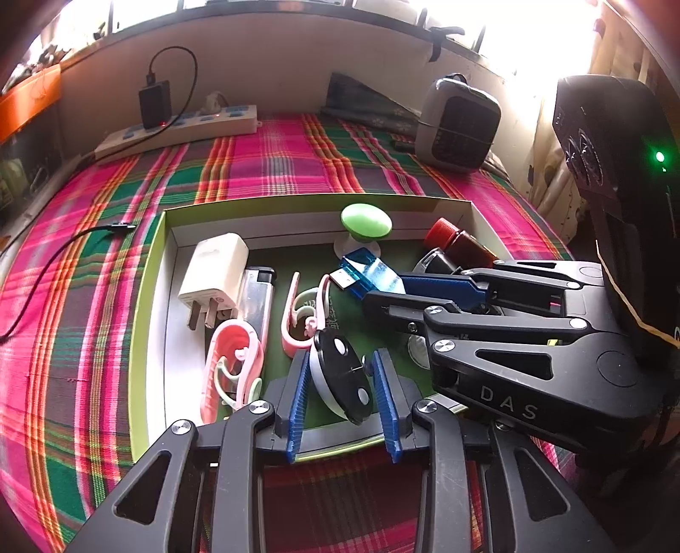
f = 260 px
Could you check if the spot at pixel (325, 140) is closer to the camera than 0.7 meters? Yes.
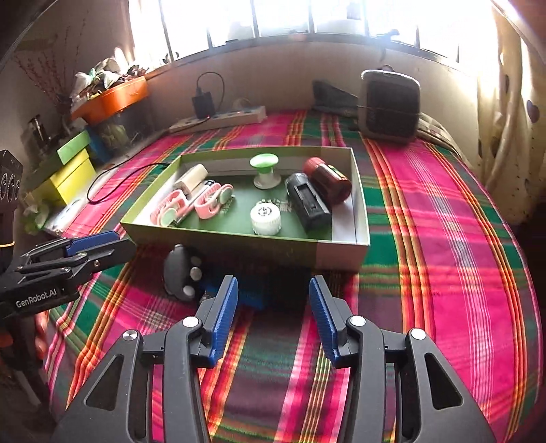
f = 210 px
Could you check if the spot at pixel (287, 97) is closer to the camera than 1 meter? Yes.
